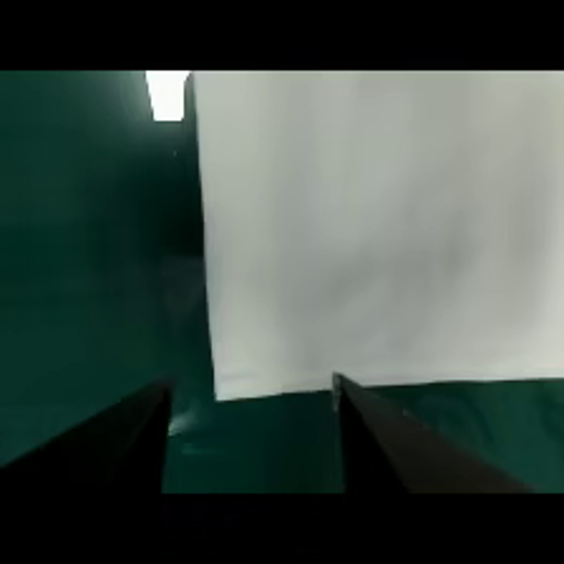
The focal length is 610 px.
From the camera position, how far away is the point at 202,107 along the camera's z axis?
0.164 meters

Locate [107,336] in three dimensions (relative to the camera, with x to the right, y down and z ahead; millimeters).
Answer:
(-51, 15, 198)

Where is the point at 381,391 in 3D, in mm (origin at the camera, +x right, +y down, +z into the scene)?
(41, 35, 210)

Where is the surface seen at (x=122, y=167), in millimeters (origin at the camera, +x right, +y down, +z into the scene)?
(-40, -35, 171)

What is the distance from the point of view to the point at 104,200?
176 mm

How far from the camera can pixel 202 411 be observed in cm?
21.3

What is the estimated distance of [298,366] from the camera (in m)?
0.204

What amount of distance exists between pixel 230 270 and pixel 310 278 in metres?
0.025

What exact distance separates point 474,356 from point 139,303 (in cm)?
11.2

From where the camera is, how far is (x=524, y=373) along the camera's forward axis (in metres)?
0.206

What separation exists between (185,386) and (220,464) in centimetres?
3.8

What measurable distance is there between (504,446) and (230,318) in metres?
0.114

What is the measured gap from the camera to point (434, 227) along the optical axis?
0.592 feet

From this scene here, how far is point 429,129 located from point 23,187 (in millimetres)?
116

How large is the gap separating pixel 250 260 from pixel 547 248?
9.1 cm

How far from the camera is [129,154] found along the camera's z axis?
17.0cm

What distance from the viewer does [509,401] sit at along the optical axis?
0.212 metres

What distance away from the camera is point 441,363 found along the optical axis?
20.4 centimetres
